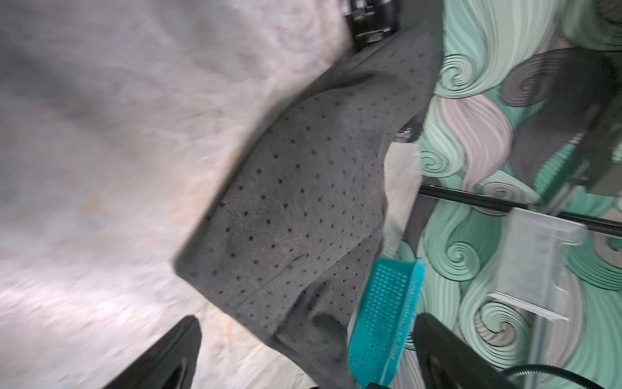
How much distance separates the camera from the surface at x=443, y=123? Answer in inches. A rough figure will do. 26 in.
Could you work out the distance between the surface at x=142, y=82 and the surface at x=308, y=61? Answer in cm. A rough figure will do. Somewhere around 18 cm.
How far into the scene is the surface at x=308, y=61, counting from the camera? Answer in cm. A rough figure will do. 26 cm from the camera.
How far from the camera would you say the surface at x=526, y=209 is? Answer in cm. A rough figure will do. The depth is 73 cm.
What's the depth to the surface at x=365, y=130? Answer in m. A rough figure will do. It's roughly 0.25 m from the lens.
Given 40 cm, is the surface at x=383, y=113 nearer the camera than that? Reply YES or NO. YES
